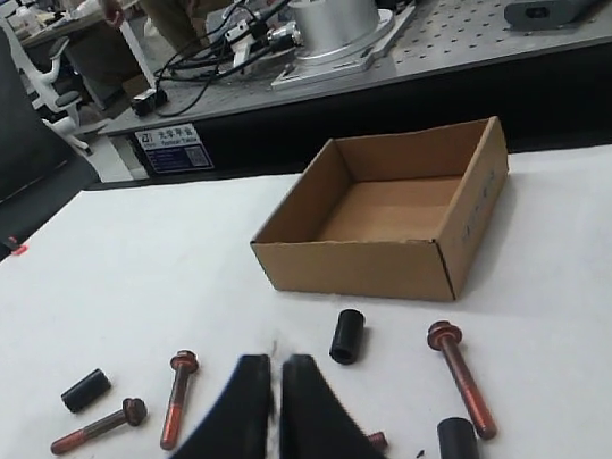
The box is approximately 7.2 inches in width.
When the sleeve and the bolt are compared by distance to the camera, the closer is the bolt.
